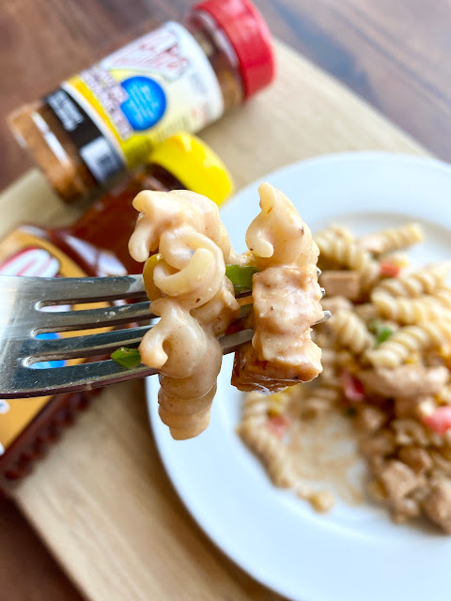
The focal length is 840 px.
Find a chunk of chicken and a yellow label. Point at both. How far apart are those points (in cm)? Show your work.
Chunk of chicken: at (341, 284), depth ≈ 44.5 cm
Yellow label: at (146, 95), depth ≈ 43.9 cm
Difference in the image plane ≈ 14.3 cm
Depth difference = 44.5 - 43.9 = 0.6 cm
Straight-line distance = √(difference in the image plane² + depth difference²) = √(14.3² + 0.6²) = 14.3 cm
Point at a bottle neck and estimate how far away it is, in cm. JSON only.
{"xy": [112, 225], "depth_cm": 42.9}
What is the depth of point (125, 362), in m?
0.304
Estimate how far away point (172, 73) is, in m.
0.442
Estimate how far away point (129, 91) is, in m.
0.437
